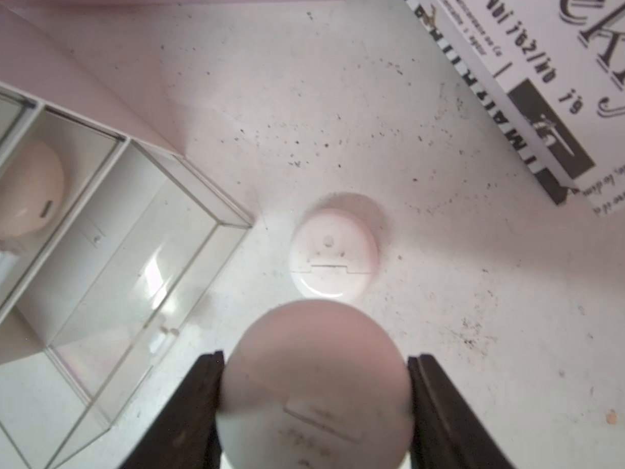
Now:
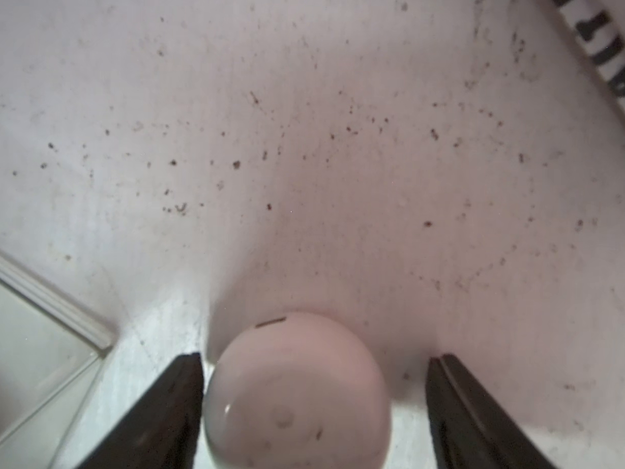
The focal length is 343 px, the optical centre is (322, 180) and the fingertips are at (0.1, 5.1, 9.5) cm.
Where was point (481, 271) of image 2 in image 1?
[440, 205]
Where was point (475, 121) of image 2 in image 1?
[439, 134]
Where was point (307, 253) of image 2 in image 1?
[355, 189]
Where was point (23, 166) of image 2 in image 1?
[226, 138]
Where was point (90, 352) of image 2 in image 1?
[239, 228]
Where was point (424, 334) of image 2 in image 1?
[411, 233]
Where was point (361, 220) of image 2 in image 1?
[383, 175]
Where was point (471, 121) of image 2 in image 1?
[437, 134]
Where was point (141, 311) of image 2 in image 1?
[268, 211]
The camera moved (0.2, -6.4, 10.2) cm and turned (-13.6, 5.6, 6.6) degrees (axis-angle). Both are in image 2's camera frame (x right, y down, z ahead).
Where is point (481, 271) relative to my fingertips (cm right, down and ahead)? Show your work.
In image 1: (440, 205)
Lens distortion: small
Without the rotation = (440, 205) rotated by (13.6, -5.6, -6.6) degrees = (402, 112)
Disparity in y = 112 - 271 = -159 px
Pixels from centre = 112 - 180 = -68 px
Depth = (focal length * move down - pixels from centre * move ahead) / disparity = (343 * (-6.4) - (-68) * 10.2) / (-159) = (-2195.2 - (-693.6)) / (-159) = -1501.6 / (-159) = 9.4 cm
Right of the camera = (x - centre x) * depth / focal length = (481 - 322) * 9.4 / 343 = 4.4 cm
Down from the camera = (y - centre y) * depth / focal length = (271 - 180) * 9.4 / 343 = 2.5 cm
Offset = (right, down, depth) - fingertips = (4.4, 2.5, 9.4) - (0.1, 5.1, 9.5) = (4.3, -2.6, -0.1) cm
Between the fingers? no
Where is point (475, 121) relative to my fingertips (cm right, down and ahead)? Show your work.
In image 1: (439, 134)
Lens distortion: small
Without the rotation = (439, 134) rotated by (13.6, -5.6, -6.6) degrees = (398, 37)
Disparity in y = 37 - 121 = -84 px
Pixels from centre = 37 - 180 = -143 px
Depth = (focal length * move down - pixels from centre * move ahead) / disparity = (343 * (-6.4) - (-143) * 10.2) / (-84) = (-2195.2 - (-1458.6)) / (-84) = -736.6 / (-84) = 8.8 cm
Right of the camera = (x - centre x) * depth / focal length = (475 - 322) * 8.8 / 343 = 3.9 cm
Down from the camera = (y - centre y) * depth / focal length = (121 - 180) * 8.8 / 343 = -1.5 cm
Offset = (right, down, depth) - fingertips = (3.9, -1.5, 8.8) - (0.1, 5.1, 9.5) = (3.8, -6.6, -0.7) cm
Between the fingers? no
